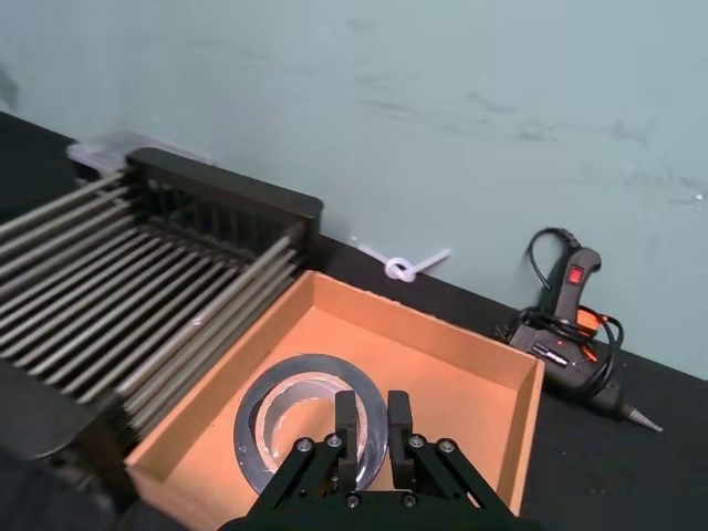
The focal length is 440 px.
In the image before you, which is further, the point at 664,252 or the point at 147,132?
the point at 147,132

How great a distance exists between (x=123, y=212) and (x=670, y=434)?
1.689 feet

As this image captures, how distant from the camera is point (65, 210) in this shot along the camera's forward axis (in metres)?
0.38

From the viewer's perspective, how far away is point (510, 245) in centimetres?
38.9

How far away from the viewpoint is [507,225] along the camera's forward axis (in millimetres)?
380

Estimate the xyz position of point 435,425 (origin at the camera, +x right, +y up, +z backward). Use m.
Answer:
(0.057, -0.111, -0.314)

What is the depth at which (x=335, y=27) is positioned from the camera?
1.195ft

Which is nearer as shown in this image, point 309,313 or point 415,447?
point 415,447

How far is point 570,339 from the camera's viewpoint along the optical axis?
1.084 feet

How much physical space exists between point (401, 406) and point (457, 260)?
0.28 meters

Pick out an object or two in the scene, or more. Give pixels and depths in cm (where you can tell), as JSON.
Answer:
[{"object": "black box", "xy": [222, 184], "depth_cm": 39.4}, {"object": "brown box", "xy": [441, 337], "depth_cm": 35.3}, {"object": "silver tape", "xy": [308, 371]}, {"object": "glue gun", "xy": [570, 333], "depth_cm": 32.9}]

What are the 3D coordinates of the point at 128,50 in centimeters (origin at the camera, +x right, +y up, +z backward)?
(-27.0, 26.3, -51.1)

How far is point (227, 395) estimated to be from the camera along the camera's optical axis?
30.8cm

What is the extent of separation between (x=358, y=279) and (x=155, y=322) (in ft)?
0.63

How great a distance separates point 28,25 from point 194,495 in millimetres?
670

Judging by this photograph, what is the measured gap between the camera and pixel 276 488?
0.13 m

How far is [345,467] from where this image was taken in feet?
0.48

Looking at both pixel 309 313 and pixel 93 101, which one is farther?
pixel 93 101
